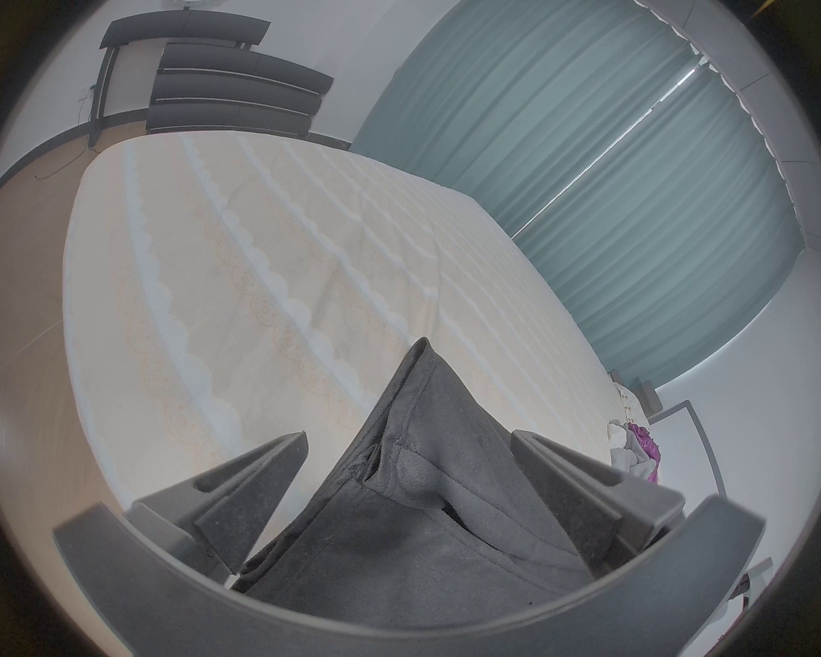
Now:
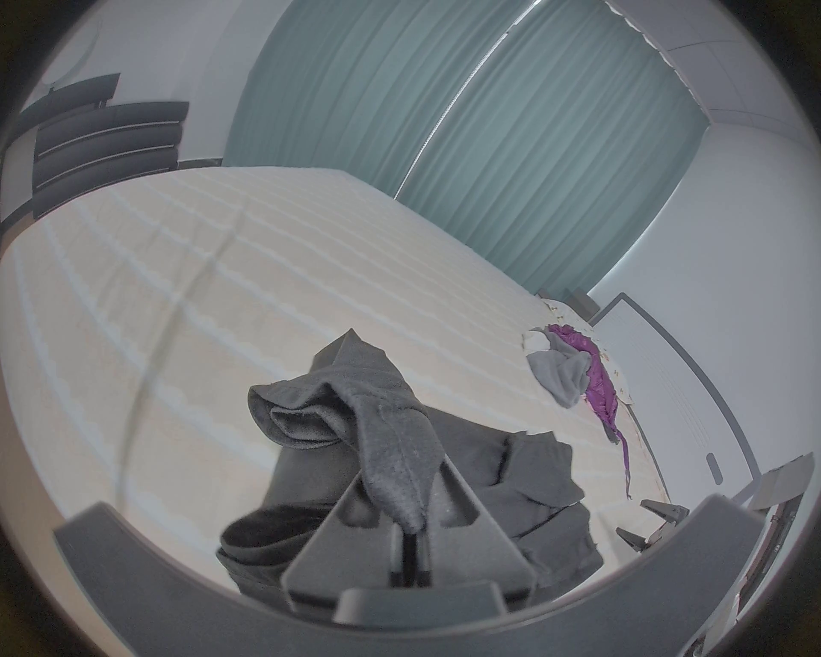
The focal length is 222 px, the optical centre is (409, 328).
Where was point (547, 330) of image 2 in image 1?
[626, 427]
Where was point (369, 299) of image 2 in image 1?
[537, 377]
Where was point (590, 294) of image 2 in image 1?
[658, 391]
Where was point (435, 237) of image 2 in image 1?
[550, 299]
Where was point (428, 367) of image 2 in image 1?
hidden
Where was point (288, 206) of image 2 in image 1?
[461, 241]
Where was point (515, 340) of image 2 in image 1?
[604, 431]
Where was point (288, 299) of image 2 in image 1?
[496, 369]
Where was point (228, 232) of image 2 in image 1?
[433, 264]
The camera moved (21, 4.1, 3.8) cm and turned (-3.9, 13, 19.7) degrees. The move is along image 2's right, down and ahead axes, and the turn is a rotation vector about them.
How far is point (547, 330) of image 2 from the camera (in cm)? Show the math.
Same point in image 1: (626, 427)
Lens distortion: too large to triangulate
Estimated depth ~ 63.9 cm
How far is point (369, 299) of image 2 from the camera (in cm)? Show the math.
Same point in image 1: (537, 377)
Lens distortion: too large to triangulate
Estimated depth ~ 34.8 cm
